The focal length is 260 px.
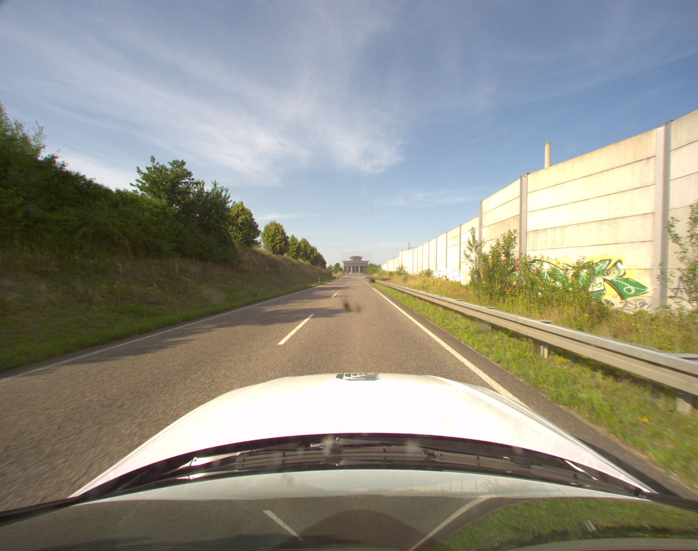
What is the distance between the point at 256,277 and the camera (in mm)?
26984

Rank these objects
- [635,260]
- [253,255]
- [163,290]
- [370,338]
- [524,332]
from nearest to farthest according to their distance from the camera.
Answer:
[524,332], [370,338], [635,260], [163,290], [253,255]

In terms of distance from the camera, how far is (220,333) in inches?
268

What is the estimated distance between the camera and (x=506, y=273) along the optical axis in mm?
12144

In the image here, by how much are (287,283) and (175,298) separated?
20.0 meters

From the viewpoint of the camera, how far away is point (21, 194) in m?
10.4

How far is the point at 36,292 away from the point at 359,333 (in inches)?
413

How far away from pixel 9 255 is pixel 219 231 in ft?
49.5

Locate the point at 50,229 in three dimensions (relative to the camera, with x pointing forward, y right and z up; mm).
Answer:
(10744, -12480, 1803)

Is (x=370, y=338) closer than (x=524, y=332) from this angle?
No

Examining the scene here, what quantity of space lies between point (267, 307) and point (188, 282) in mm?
6728

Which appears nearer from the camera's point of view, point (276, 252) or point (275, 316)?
point (275, 316)

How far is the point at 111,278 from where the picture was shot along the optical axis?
11.7m

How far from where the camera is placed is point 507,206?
51.3ft

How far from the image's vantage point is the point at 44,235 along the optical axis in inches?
408

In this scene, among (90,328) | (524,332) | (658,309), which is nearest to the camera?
(524,332)

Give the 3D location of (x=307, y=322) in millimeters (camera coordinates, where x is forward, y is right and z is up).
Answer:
(8371, -1478, -1524)

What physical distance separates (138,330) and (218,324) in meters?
1.94

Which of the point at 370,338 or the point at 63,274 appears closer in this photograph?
the point at 370,338

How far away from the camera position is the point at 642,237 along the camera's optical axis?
966cm

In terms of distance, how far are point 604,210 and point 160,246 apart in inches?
887

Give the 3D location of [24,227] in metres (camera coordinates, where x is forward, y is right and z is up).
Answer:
(10.15, -12.82, 1.79)

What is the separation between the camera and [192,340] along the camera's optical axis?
6135mm
